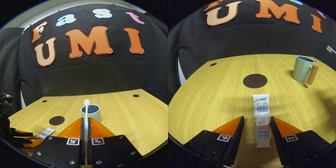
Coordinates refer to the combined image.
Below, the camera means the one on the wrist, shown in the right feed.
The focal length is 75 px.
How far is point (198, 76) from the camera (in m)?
0.369
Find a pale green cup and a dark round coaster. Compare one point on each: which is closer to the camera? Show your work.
Pale green cup: pixel (302, 69), depth ≈ 23.1 cm
Dark round coaster: pixel (255, 81), depth ≈ 29.0 cm
Compare the depths: 23.1 < 29.0
Closer to the camera: pale green cup
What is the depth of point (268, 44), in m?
0.546
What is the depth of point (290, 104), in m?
0.194
